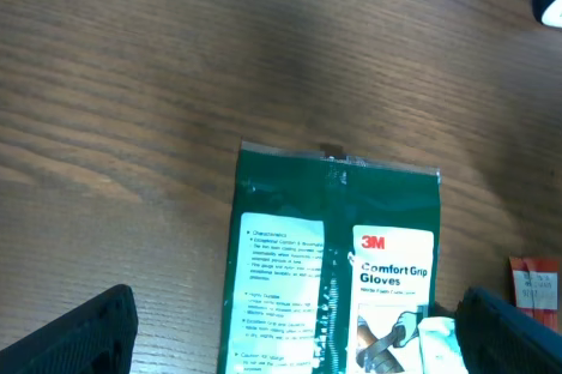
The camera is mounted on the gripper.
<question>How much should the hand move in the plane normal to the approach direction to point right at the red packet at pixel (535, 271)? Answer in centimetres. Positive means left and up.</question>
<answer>-17.0, -11.1</answer>
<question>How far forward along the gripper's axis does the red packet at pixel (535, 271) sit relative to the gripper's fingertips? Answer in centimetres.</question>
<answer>14.3</answer>
